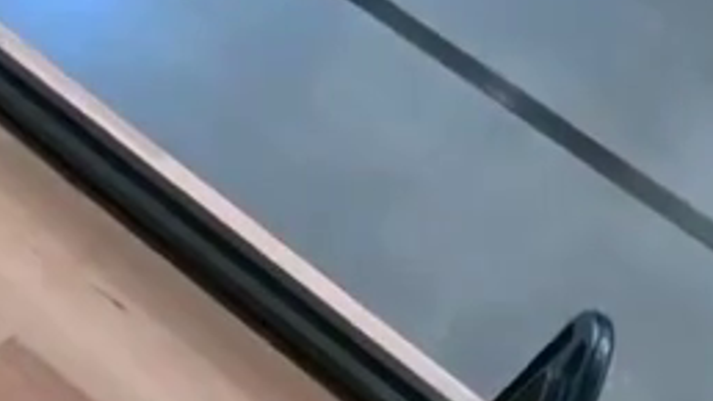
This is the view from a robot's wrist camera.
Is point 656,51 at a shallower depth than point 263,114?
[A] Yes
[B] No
B
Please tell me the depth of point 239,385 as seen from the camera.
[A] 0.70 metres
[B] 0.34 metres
B
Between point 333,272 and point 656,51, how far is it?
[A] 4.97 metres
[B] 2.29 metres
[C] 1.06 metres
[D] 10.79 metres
C
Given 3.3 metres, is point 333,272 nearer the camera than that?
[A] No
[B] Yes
B
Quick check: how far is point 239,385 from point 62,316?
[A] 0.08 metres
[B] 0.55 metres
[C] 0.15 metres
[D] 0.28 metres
A
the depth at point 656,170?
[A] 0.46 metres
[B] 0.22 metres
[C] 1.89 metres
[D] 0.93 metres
C
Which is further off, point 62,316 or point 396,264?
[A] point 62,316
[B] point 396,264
B
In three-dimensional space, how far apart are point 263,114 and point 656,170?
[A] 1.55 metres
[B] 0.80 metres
B
